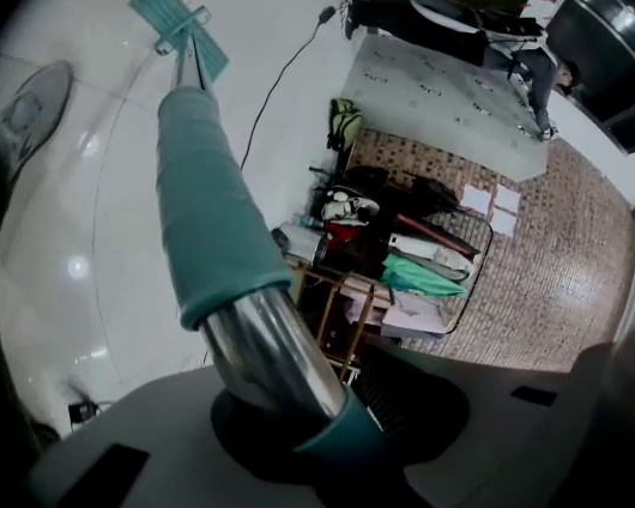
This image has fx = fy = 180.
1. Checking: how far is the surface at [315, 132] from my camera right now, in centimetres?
106 centimetres
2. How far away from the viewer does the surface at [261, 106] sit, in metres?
0.62 metres
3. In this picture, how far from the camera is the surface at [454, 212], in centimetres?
112 centimetres
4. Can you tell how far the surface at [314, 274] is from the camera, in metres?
1.02 metres
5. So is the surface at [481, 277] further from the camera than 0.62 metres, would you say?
Yes
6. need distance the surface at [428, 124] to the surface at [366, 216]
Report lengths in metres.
0.87 metres
